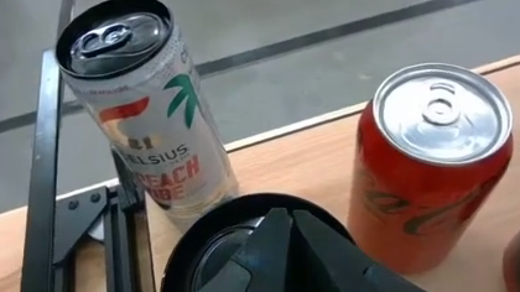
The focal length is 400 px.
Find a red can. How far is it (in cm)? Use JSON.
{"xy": [432, 155], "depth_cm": 15.3}
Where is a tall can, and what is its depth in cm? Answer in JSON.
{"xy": [124, 61], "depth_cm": 16.4}
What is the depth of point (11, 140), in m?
1.638
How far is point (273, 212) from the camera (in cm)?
10.3
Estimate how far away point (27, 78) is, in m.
1.853
